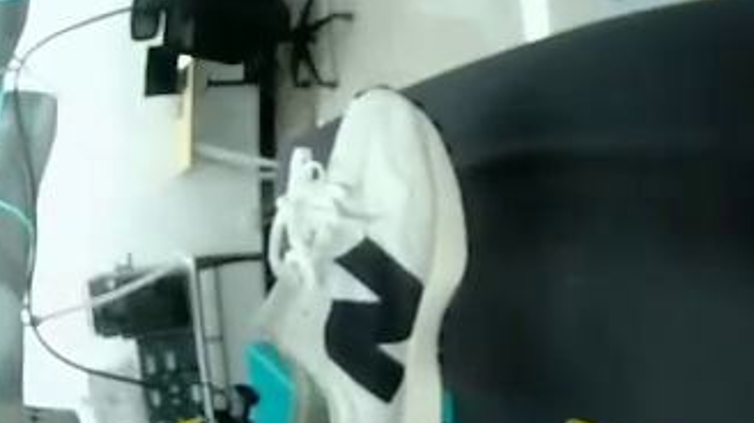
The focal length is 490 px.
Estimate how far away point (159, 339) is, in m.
2.615
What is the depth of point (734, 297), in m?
0.284
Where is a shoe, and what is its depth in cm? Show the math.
Pixel: (366, 256)
Edges: (276, 283), (450, 302)
Apparent size = √((450 − 276)² + (302 − 283)²) = 175 px
Real size ≈ 11.6 cm
Depth = focal length × real size / apparent size = 490 × 11.6 / 175 = 32.5 cm
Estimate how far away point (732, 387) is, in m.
0.284
